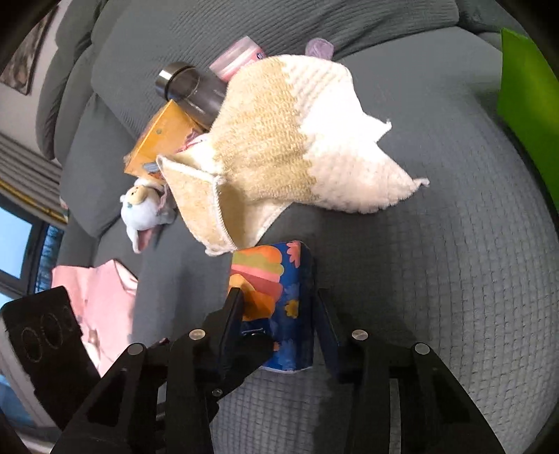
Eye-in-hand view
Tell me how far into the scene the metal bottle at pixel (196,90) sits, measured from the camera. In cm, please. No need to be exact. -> 22 centimetres
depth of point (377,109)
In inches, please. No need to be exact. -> 6 inches
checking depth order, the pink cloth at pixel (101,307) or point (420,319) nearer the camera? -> Point (420,319)
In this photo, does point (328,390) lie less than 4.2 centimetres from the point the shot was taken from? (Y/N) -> N
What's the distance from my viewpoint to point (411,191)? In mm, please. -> 105 millimetres
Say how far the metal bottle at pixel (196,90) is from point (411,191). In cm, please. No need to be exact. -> 27 centimetres
